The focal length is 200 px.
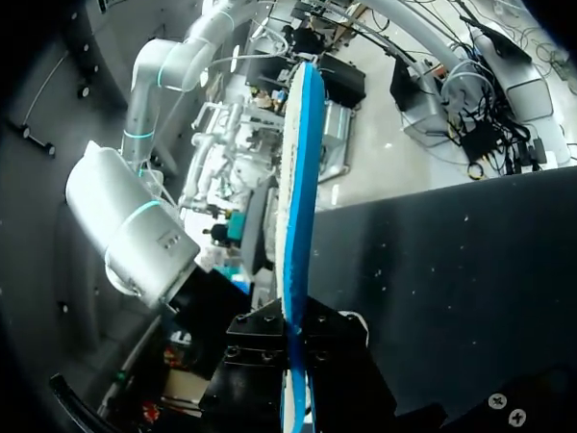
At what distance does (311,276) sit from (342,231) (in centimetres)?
14.5

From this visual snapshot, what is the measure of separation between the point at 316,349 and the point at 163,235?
17.1 centimetres

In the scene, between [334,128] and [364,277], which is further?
[334,128]

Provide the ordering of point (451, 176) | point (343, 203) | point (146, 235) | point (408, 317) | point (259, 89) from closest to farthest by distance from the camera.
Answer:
point (146, 235), point (408, 317), point (451, 176), point (343, 203), point (259, 89)

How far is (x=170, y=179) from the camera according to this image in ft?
14.53

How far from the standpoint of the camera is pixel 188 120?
4225 millimetres

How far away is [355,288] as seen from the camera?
0.29 meters

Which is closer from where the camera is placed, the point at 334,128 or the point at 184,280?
the point at 184,280

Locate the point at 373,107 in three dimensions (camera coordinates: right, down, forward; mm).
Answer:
(779, -1028, 1581)

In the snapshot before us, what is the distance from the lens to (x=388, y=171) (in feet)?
4.22

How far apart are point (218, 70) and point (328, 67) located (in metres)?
4.15

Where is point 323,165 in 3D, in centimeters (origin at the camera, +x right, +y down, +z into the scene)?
(38.9, -57.7, 220.5)

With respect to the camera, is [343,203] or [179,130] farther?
[179,130]

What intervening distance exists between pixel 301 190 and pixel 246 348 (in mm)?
67

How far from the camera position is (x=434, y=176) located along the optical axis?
2.682ft

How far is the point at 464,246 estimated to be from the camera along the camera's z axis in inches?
5.44

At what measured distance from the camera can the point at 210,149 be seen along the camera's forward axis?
1.34 metres

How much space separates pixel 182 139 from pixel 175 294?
539.9cm

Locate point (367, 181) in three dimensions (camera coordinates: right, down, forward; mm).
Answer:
(622, -282, 1505)

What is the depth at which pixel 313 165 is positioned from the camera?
72 millimetres

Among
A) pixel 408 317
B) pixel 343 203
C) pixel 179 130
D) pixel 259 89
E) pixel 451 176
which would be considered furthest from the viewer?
pixel 179 130

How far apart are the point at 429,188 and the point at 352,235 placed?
33.44 inches

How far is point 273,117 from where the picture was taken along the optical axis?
79.07 inches
